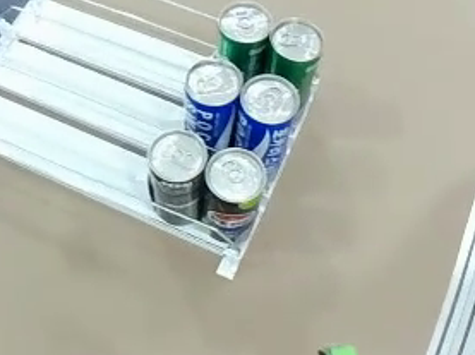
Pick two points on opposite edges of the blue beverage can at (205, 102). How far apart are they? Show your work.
Real size: about 4.4 cm
Opposite edges: (186, 99), (235, 107)
Size in pixels = sqrt((235 - 186)^2 + (107 - 99)^2) = 50 px
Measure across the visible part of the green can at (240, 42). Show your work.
Real size: about 4.6 cm
Opposite edges: (220, 42), (268, 42)
Size in pixels = 268 - 220 = 48 px
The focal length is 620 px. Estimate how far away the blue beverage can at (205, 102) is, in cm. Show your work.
Depth = focal length * real size / size in pixels = 620 * 4.4 / 50 = 54.6 cm
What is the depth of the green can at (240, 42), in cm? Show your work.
Depth = focal length * real size / size in pixels = 620 * 4.6 / 48 = 59.4 cm
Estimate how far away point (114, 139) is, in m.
0.684
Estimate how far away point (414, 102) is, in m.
0.693
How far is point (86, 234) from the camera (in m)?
0.641
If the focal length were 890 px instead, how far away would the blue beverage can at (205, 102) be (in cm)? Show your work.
Depth = focal length * real size / size in pixels = 890 * 4.4 / 50 = 78.3 cm
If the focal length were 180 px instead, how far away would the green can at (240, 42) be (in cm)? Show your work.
Depth = focal length * real size / size in pixels = 180 * 4.6 / 48 = 17.2 cm
